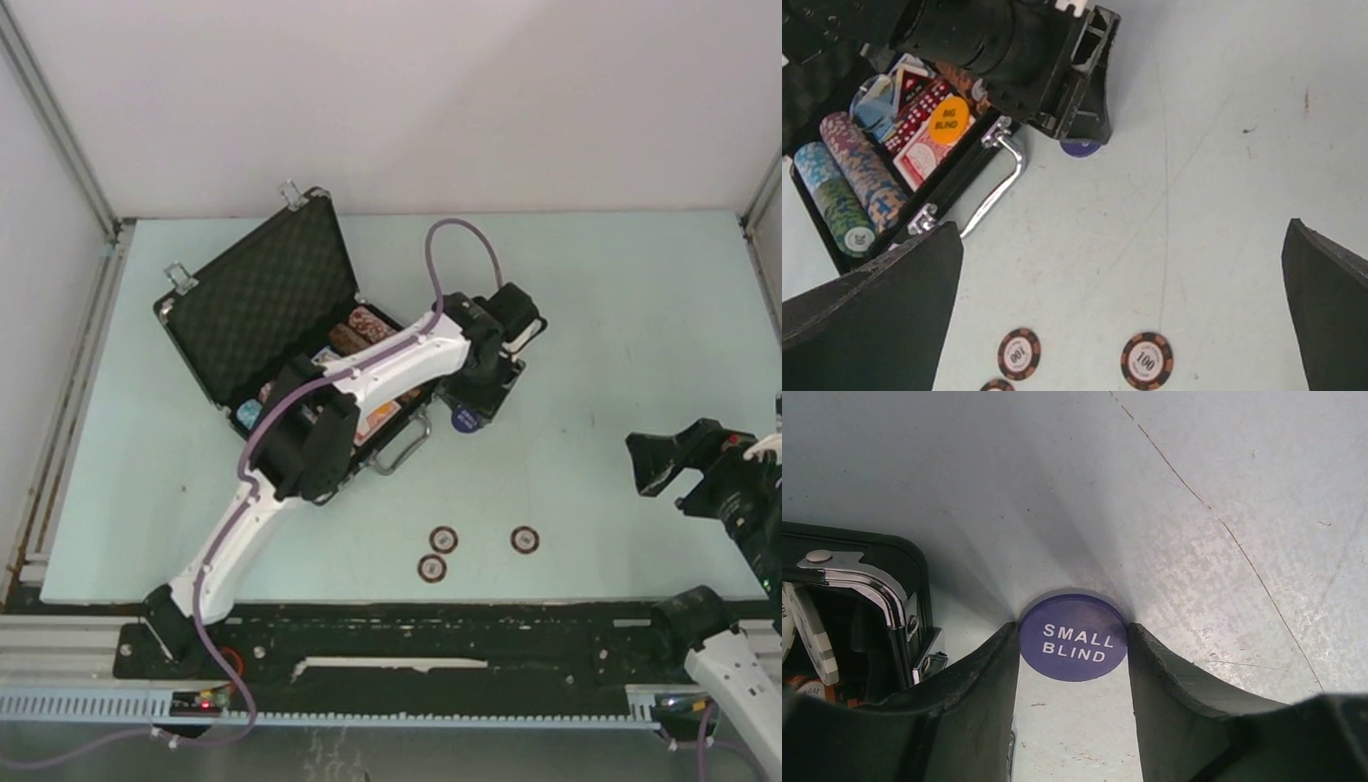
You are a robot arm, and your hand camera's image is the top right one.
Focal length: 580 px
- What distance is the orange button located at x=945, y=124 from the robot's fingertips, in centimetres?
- 44.6 cm away.
